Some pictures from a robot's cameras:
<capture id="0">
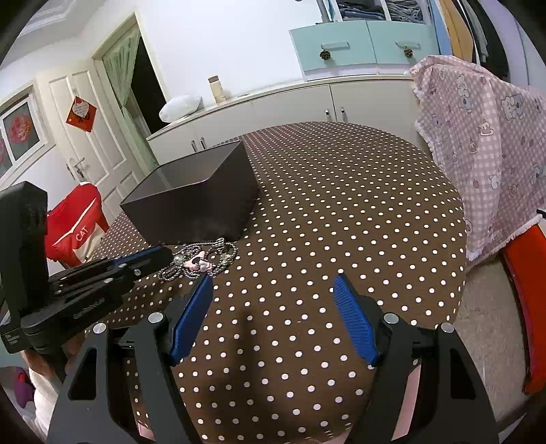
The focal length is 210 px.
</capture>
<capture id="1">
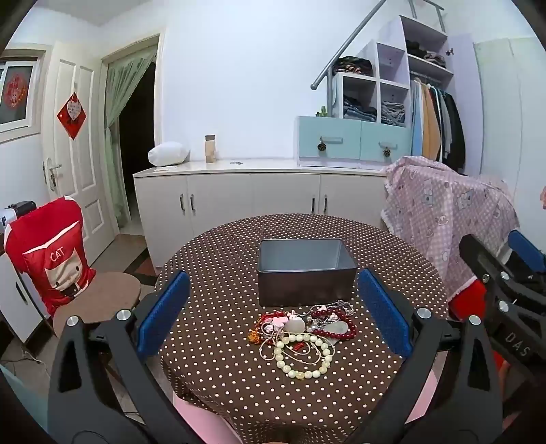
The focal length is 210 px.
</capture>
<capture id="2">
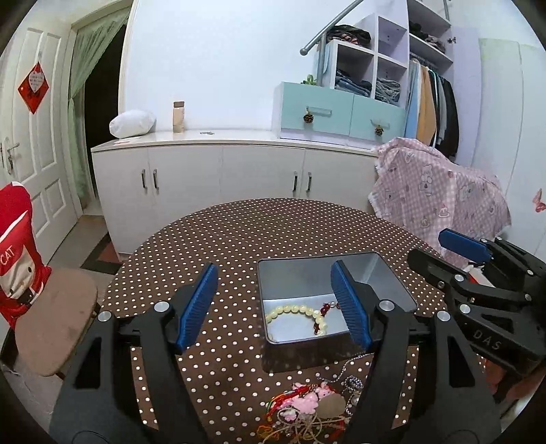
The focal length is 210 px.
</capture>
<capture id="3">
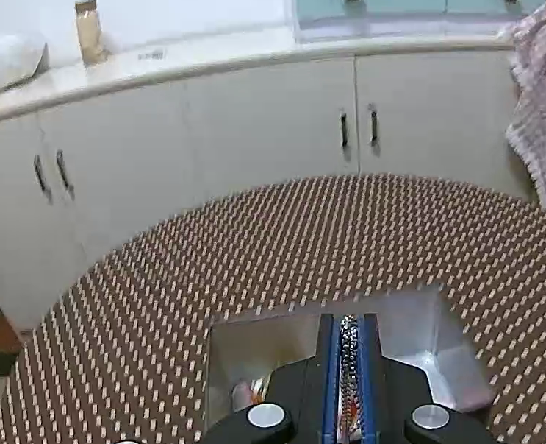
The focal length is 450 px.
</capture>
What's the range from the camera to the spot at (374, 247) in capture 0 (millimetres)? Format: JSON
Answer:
{"result_mm": 149}
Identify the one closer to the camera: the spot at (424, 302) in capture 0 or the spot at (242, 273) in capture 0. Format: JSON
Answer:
{"result": "spot at (424, 302) in capture 0"}
